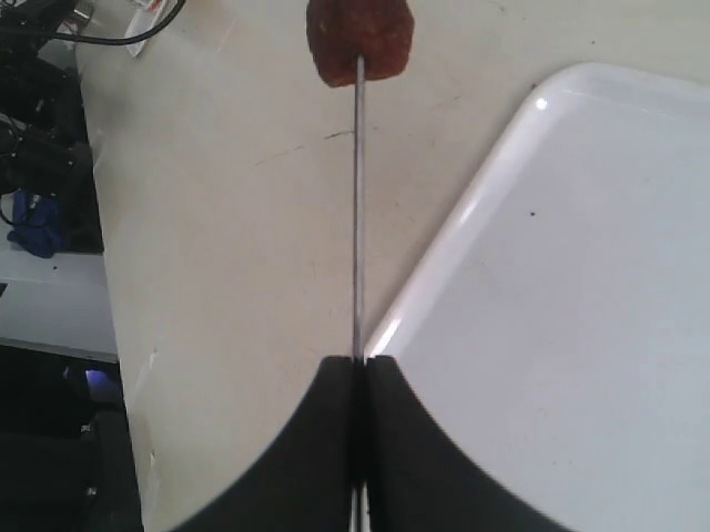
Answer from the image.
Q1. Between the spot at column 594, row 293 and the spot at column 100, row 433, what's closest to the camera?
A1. spot at column 594, row 293

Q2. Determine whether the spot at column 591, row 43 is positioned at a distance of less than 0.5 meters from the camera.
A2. Yep

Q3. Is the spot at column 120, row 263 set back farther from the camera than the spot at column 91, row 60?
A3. Nope

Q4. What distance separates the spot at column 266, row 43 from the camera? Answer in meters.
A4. 0.577

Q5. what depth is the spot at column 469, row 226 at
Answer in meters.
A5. 0.287

